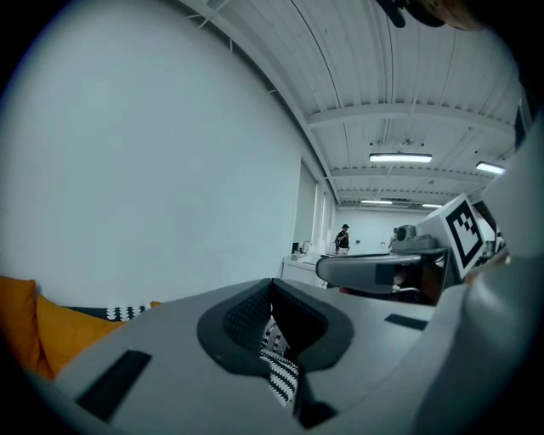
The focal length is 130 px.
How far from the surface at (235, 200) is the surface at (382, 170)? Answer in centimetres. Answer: I get 353.7cm.
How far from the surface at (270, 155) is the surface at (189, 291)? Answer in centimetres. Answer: I get 141.6cm.
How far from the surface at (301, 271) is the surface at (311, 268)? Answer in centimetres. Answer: I get 14.2cm.
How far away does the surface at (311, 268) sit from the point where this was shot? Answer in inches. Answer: Roughly 56.3in.
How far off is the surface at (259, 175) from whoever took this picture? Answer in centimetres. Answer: About 118.2cm from the camera.
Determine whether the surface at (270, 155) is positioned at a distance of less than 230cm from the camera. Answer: yes
